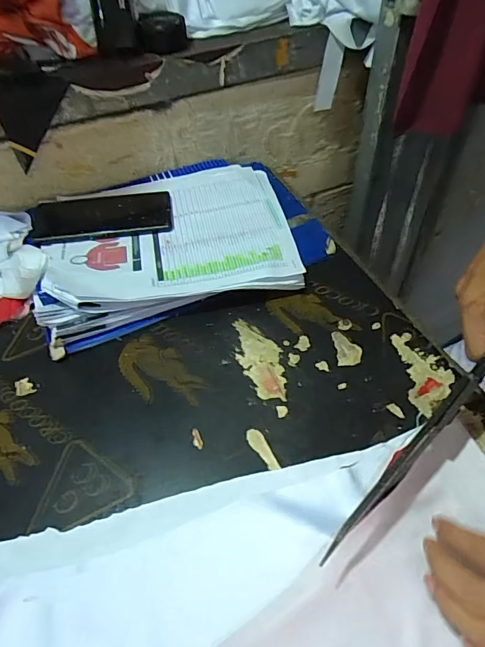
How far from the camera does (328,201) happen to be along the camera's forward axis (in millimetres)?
790

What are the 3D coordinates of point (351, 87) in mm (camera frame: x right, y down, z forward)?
(163, -352, 643)

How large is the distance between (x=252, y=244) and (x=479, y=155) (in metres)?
0.509

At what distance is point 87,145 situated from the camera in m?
0.545

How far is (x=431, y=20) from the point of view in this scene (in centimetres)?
47.3

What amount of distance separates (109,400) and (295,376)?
182mm

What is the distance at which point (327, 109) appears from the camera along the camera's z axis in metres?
0.651

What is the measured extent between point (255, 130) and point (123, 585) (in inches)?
22.71

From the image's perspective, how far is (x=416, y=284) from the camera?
98.5cm

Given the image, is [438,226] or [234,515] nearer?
[234,515]

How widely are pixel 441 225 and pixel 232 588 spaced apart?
775 millimetres

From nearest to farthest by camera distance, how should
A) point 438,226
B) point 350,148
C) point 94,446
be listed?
point 94,446, point 350,148, point 438,226

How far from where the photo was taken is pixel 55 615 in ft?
0.991

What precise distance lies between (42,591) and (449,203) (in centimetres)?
84.5

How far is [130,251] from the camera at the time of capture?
1.645ft

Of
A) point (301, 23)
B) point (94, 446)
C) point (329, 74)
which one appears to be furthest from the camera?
point (329, 74)

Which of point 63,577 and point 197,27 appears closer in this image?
point 63,577

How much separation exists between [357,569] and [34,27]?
607mm

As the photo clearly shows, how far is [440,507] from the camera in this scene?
1.100 ft

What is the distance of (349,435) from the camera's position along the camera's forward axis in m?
0.378

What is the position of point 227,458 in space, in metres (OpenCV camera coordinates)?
(-0.013, 0.117, 0.372)

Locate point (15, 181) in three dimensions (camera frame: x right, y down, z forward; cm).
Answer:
(-28.5, -17.7, 54.0)

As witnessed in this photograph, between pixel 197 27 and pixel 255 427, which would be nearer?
pixel 255 427
